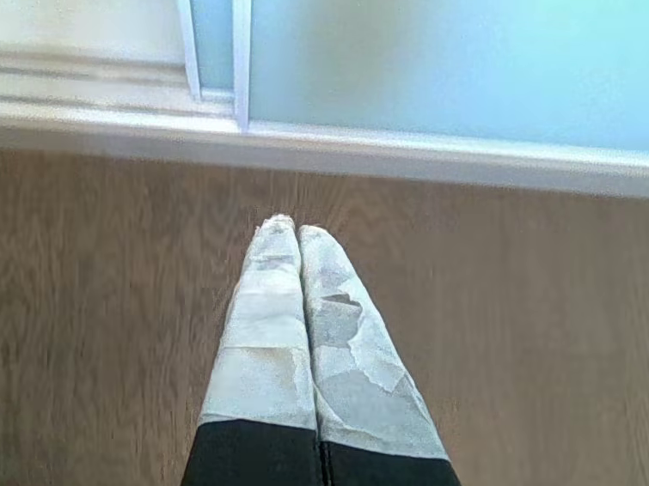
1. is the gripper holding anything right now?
no, its fingers are closed together with nothing visible between them.
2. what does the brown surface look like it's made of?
wood or wood-look material
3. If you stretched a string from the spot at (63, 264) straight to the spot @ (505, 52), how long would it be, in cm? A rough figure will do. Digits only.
54
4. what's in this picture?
two gripper fingers wrapped in worn whitish material point over a brown wood-grain surface toward a white frame with a pale blue panel.
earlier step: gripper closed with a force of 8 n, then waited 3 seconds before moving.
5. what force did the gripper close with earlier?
it closed with a force of 8 n.
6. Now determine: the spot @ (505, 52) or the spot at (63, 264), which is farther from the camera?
spot at (63, 264)
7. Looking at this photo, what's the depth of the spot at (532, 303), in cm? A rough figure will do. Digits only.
73
